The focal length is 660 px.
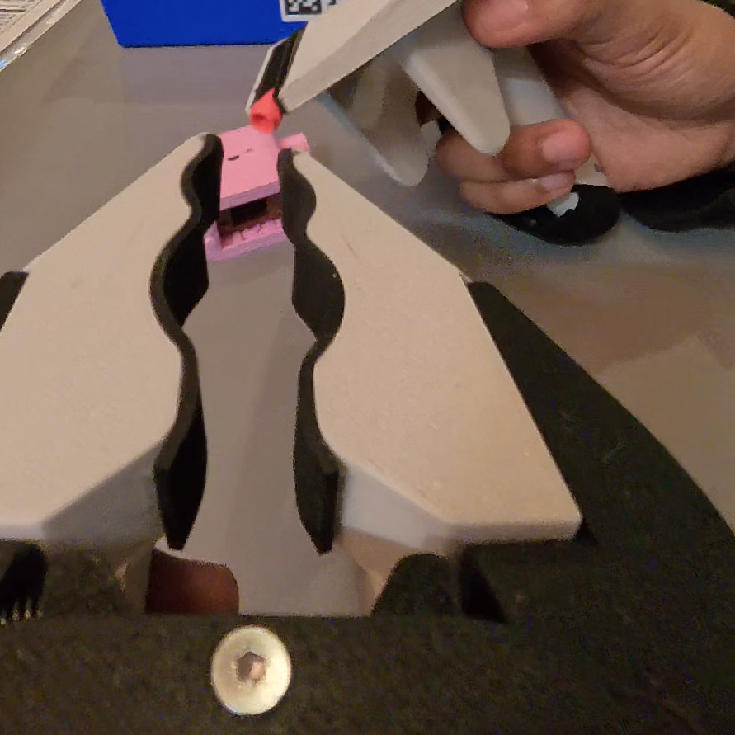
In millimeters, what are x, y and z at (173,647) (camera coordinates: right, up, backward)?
(-16, -21, -56)

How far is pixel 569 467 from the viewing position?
0.256 feet

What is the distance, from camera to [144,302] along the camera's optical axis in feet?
0.286

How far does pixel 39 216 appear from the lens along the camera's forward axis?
0.298 meters

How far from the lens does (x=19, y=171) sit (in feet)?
1.042

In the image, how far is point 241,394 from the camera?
24.7 cm

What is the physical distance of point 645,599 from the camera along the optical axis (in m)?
0.070

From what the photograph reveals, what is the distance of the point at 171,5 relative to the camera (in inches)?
13.97

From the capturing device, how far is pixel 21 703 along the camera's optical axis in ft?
0.169

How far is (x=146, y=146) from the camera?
12.91 inches
